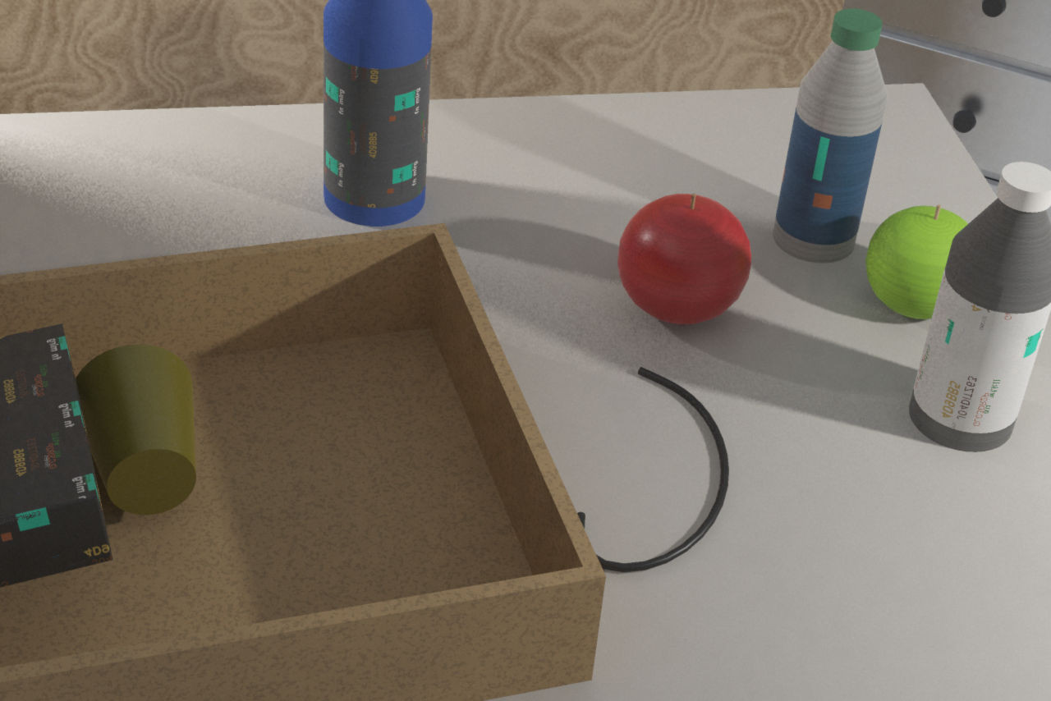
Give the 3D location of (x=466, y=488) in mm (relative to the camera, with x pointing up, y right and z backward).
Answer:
(-77, -33, -1033)

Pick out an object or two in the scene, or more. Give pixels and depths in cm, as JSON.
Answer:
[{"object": "cup", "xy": [140, 426], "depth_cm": 96.8}]

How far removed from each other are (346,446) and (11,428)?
0.209 metres

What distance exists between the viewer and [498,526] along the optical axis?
101.2cm

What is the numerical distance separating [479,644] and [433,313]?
0.951 feet

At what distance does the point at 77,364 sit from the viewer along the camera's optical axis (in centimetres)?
108.2

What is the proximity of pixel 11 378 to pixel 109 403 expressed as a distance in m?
0.056

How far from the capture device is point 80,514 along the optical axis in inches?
33.77

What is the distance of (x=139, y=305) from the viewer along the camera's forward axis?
1.069 meters

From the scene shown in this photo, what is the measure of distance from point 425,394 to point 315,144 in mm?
283

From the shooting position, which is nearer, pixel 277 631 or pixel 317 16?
pixel 277 631

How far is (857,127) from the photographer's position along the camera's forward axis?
45.88 inches

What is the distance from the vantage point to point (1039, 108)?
218.0 cm

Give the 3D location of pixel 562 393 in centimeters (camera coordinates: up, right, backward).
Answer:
(-2.6, 2.2, -110.8)

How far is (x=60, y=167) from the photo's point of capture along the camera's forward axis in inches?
49.51

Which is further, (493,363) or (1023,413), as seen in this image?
(1023,413)

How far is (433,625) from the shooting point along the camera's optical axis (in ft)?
2.864

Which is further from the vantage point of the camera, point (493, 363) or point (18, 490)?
point (493, 363)
